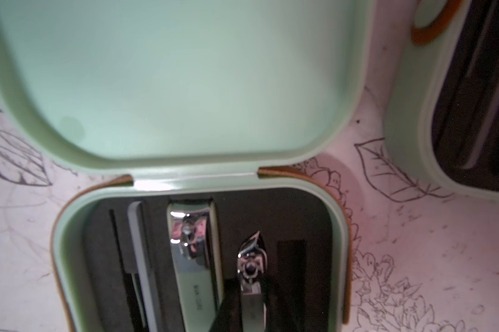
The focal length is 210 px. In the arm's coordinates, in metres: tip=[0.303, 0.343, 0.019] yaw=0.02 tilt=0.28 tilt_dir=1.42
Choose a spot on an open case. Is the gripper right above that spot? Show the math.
Open case: pixel (341, 253)
Where the gripper would land: (254, 285)
Error right in the picture ≈ 0.037 m
Error up in the picture ≈ 0.020 m
Picture right, in the arm's axes = (cos(yaw), sin(yaw)) = (cos(0.02), sin(0.02)) = (1.000, 0.020)
Picture up, in the arm's axes = (-sin(yaw), cos(yaw)) = (-0.020, 1.000)
Move = error right × picture right + error up × picture up = 0.037 × (1.000, 0.020) + 0.020 × (-0.020, 1.000) = (0.037, 0.021) m
Goal = tip + move = (0.303, 0.343) + (0.037, 0.021) = (0.340, 0.364) m
Length of the move = √(0.037² + 0.021²) = 0.043 m
Lined up (within 0.02 m)? 0.043 ≥ 0.02, so no
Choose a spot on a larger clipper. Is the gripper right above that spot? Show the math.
Larger clipper: pixel (197, 285)
Where the gripper would land: (254, 285)
Error right in the picture ≈ -0.024 m
Error up in the picture ≈ 0.010 m
Picture right, in the arm's axes = (cos(yaw), sin(yaw)) = (cos(0.02), sin(0.02)) = (1.000, 0.020)
Picture up, in the arm's axes = (-sin(yaw), cos(yaw)) = (-0.020, 1.000)
Move = error right × picture right + error up × picture up = -0.024 × (1.000, 0.020) + 0.010 × (-0.020, 1.000) = (-0.024, 0.010) m
Goal = tip + move = (0.303, 0.343) + (-0.024, 0.010) = (0.279, 0.353) m
Length of the move = √((-0.024)² + 0.010²) = 0.026 m
Lined up (within 0.02 m)? 0.026 ≥ 0.02, so no
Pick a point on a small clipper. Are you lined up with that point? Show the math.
Small clipper: pixel (250, 268)
Where the gripper would land: (254, 285)
Error right in the picture ≈ -0.002 m
Error up in the picture ≈ 0.016 m
Picture right, in the arm's axes = (cos(yaw), sin(yaw)) = (cos(0.02), sin(0.02)) = (1.000, 0.020)
Picture up, in the arm's axes = (-sin(yaw), cos(yaw)) = (-0.020, 1.000)
Move = error right × picture right + error up × picture up = -0.002 × (1.000, 0.020) + 0.016 × (-0.020, 1.000) = (-0.002, 0.016) m
Goal = tip + move = (0.303, 0.343) + (-0.002, 0.016) = (0.301, 0.359) m
Length of the move = √((-0.002)² + 0.016²) = 0.016 m
Lined up (within 0.02 m)? 0.016 < 0.02, so yes
